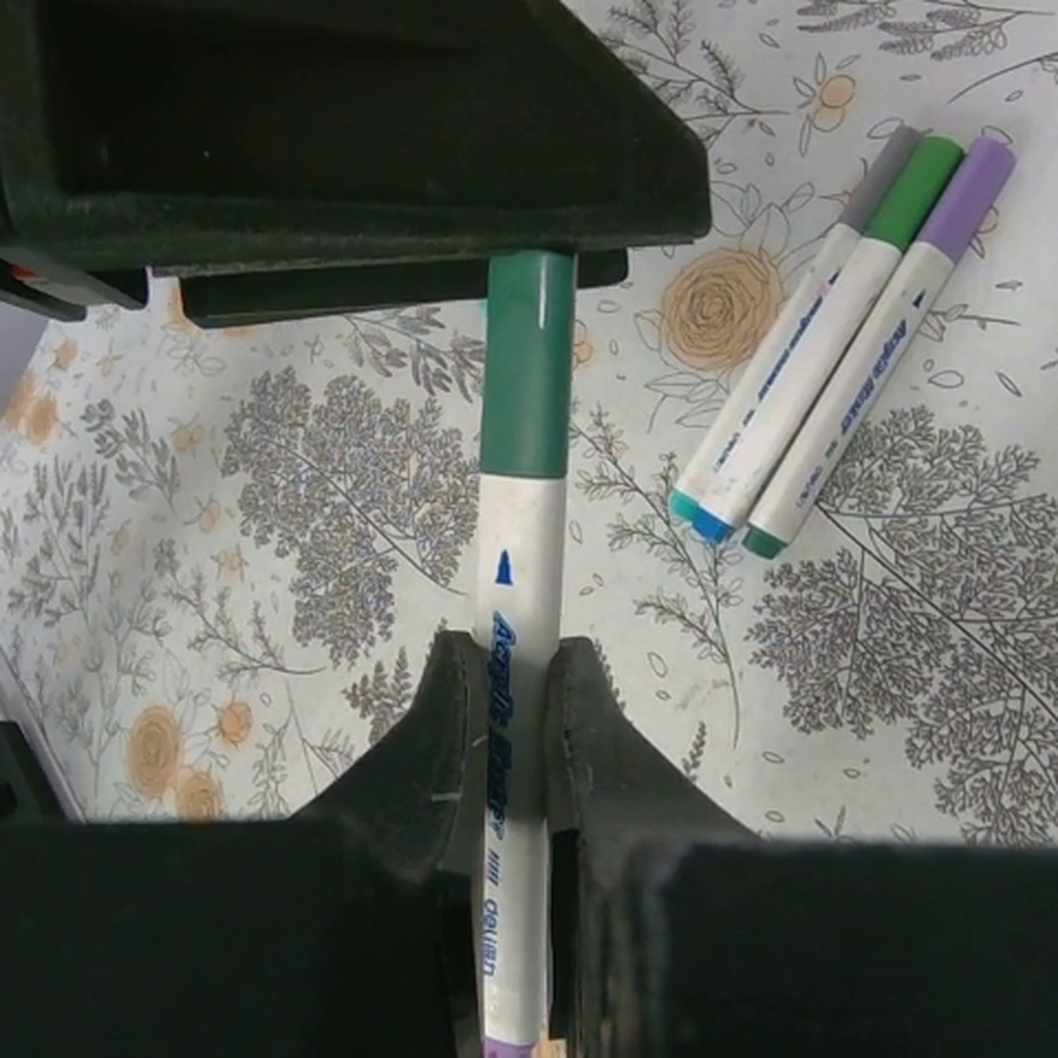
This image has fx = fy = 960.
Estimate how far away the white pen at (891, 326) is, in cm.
24.6
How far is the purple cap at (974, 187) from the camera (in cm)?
23.6
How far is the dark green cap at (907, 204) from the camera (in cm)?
24.2
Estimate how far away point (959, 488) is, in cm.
24.3
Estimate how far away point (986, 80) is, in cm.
25.6
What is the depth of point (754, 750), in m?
0.26
